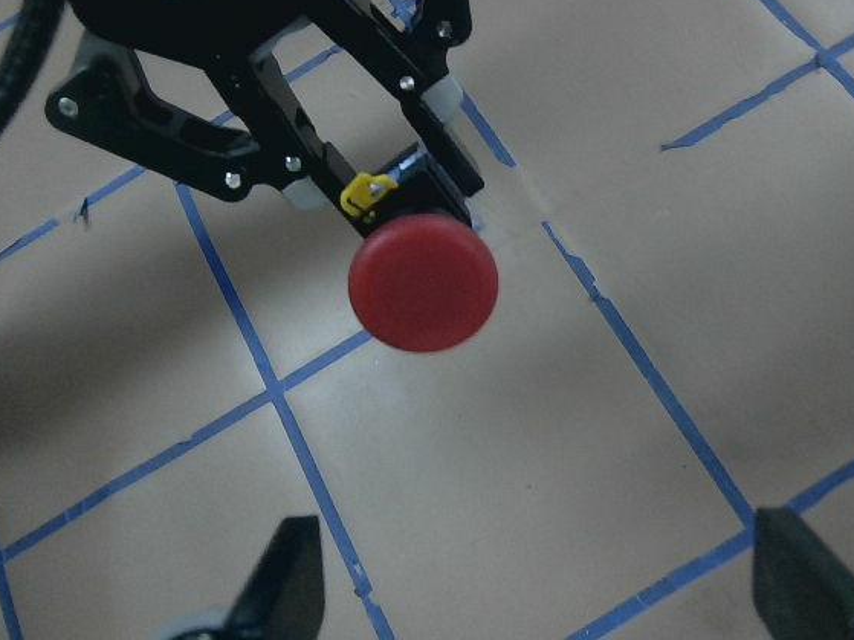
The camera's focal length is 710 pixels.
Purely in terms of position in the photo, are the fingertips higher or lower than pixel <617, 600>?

higher

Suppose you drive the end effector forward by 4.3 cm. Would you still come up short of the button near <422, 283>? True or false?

true

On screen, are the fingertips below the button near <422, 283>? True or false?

true

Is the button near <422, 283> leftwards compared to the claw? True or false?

true

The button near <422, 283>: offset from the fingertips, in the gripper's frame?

left: 3.2 cm / up: 4.5 cm / forward: 8.4 cm

